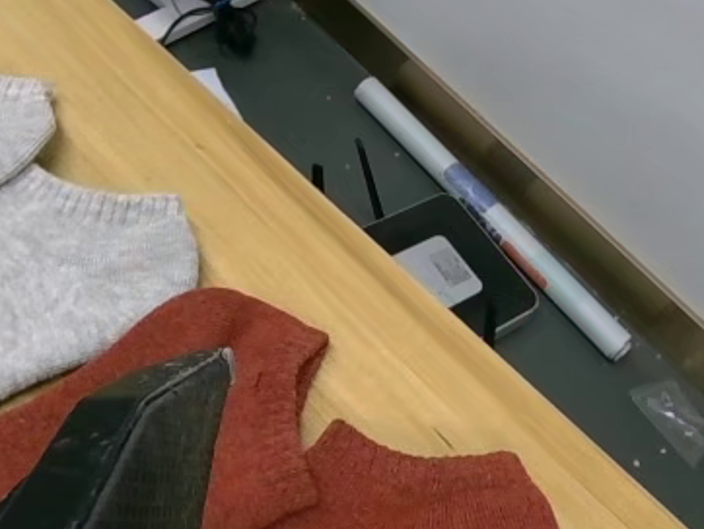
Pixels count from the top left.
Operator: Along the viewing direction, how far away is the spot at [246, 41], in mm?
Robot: Around 1244 millimetres
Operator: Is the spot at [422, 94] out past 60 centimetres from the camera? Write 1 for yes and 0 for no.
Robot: 1
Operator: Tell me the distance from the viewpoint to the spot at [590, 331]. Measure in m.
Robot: Around 1.080 metres
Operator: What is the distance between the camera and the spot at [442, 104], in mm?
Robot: Around 1190 millimetres
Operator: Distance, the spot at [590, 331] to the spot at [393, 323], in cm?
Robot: Around 84.6 centimetres
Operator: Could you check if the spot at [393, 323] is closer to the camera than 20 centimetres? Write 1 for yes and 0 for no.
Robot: 0
